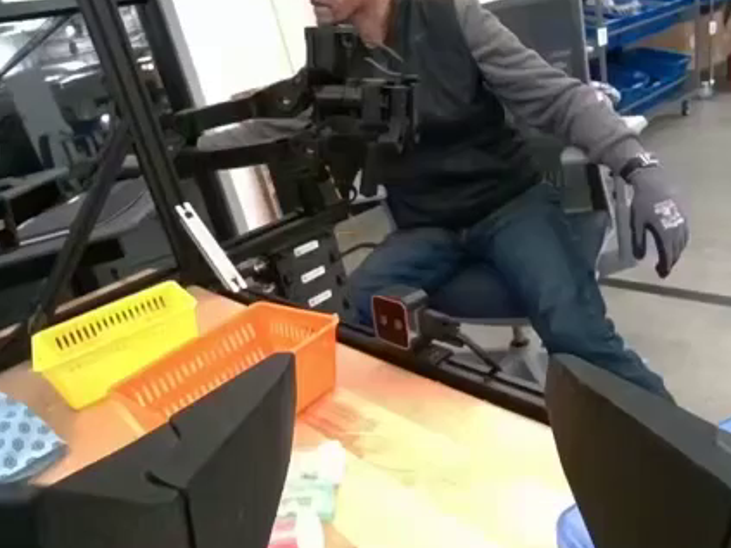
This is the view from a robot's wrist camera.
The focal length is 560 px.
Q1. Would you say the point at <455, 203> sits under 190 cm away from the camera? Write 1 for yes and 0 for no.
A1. 1

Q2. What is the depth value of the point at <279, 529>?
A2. Around 32.9 cm

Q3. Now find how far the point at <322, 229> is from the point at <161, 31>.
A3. Around 89.8 cm

